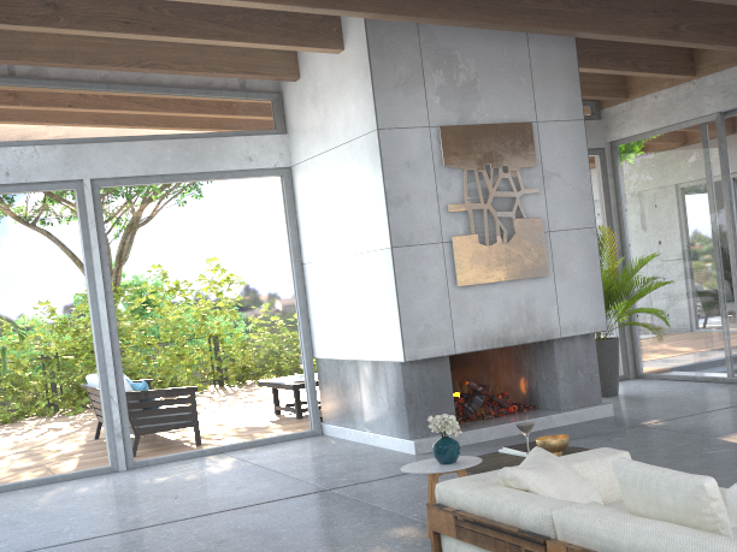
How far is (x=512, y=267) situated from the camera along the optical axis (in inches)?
359

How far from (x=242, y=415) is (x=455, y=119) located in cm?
357

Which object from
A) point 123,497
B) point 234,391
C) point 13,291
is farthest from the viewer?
point 234,391

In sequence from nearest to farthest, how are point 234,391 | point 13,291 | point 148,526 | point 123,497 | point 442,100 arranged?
point 148,526
point 123,497
point 442,100
point 13,291
point 234,391

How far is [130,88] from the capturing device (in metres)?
10.1

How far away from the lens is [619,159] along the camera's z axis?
12.1 meters

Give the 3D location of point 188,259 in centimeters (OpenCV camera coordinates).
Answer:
(-170, -16, 1024)

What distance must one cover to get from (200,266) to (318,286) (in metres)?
1.14

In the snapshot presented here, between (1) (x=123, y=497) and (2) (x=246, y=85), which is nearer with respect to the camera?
(1) (x=123, y=497)

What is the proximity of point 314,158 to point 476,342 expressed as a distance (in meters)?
2.42

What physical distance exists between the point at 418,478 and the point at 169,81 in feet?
15.6

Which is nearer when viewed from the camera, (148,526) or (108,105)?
(148,526)

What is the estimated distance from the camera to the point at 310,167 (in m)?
10.2

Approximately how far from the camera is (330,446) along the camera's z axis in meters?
9.74

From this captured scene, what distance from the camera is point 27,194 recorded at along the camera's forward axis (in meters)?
9.70

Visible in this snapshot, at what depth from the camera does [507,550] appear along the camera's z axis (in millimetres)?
4166

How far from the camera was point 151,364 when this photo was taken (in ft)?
33.0

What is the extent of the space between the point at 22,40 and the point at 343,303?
3.54 m

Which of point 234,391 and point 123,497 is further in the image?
point 234,391

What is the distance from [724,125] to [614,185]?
1.86 meters

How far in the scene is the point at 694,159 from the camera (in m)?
10.9

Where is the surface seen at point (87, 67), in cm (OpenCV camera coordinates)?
(-244, -181, 949)

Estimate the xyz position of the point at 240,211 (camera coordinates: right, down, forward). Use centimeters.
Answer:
(-124, -63, 1047)
